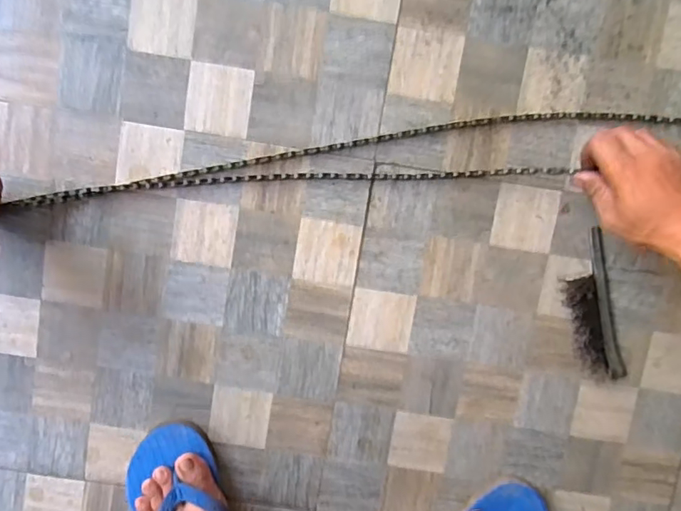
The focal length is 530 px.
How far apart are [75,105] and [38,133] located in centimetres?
5.0

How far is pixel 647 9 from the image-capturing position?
563mm

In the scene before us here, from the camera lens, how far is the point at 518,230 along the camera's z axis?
22.71 inches

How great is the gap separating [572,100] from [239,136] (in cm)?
34.3

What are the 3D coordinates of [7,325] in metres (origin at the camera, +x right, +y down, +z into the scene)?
(-0.360, 0.075, 0.548)

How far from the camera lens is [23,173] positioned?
53.4cm

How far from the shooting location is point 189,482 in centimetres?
54.0

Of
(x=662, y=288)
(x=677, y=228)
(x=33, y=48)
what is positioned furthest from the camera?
(x=662, y=288)

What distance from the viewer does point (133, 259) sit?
54.9 cm

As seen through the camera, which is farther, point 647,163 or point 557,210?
point 557,210

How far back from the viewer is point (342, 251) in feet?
1.852

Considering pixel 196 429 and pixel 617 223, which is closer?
pixel 617 223

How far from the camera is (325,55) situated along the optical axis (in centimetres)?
54.5

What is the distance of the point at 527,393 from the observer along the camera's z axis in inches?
23.32

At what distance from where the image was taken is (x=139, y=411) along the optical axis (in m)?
0.568

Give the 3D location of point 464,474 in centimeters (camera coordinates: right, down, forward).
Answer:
(14.0, 24.8, 59.6)

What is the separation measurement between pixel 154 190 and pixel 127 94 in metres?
0.099

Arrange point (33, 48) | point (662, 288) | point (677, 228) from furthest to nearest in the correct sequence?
point (662, 288) → point (33, 48) → point (677, 228)

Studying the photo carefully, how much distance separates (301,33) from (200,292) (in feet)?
0.933

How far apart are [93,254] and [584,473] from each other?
23.40 inches

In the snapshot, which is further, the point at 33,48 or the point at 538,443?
the point at 538,443

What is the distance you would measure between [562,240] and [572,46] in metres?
0.196

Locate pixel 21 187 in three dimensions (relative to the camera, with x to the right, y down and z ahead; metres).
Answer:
(-0.332, -0.071, 0.536)
